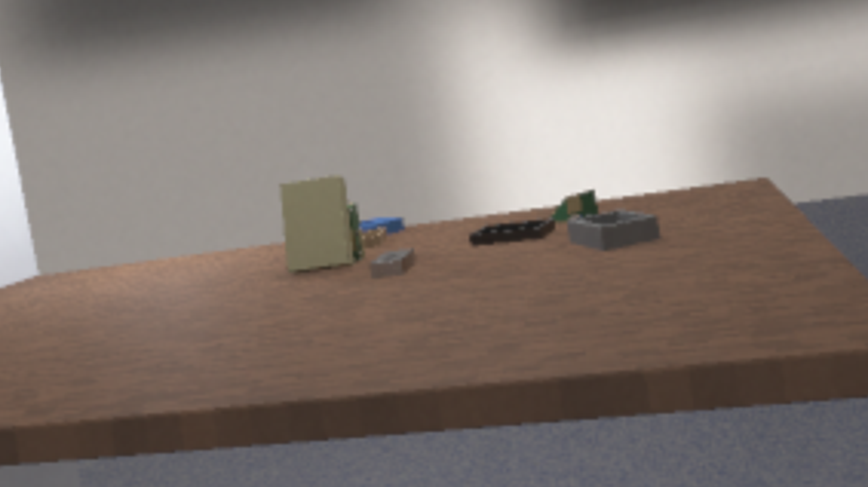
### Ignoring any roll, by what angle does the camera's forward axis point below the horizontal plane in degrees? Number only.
9

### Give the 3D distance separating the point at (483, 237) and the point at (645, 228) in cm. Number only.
23.4

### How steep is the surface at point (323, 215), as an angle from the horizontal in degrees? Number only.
74

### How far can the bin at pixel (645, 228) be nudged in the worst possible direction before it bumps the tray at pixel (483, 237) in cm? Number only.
6.2

